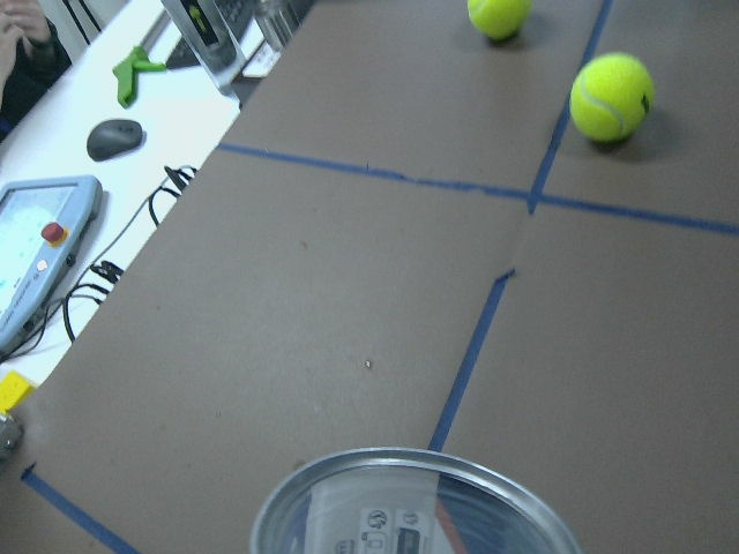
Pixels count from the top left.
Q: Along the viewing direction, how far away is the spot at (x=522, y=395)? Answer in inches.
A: 15.4
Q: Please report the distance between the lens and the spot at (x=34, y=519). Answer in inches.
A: 18.0
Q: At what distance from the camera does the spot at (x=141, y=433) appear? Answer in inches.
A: 18.6
